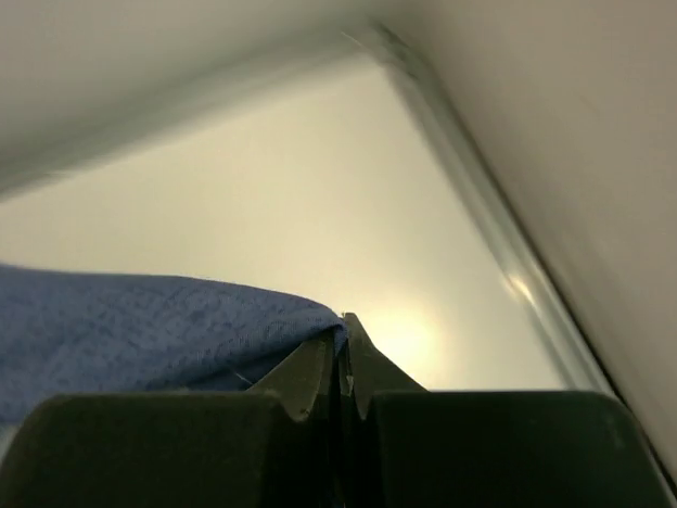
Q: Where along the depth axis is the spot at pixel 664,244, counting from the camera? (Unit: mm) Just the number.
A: 317
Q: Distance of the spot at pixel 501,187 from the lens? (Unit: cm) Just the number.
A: 49.0
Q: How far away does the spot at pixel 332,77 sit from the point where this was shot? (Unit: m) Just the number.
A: 0.512
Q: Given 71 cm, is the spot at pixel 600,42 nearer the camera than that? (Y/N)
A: Y
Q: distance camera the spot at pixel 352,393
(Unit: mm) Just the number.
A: 78
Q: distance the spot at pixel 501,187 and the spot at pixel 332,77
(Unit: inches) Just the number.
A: 9.3
